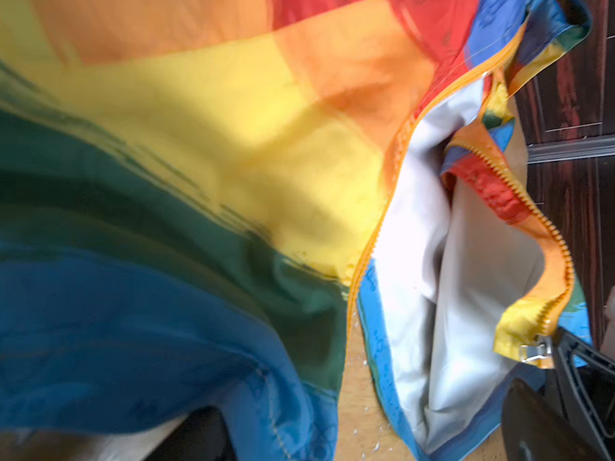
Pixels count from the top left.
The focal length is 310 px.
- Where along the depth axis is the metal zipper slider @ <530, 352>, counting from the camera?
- Close to 0.179 m.
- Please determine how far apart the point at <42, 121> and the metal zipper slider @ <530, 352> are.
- Just about 0.243 m.
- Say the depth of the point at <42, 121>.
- I'd say 0.082 m.
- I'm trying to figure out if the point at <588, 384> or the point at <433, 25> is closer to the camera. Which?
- The point at <433, 25> is closest.
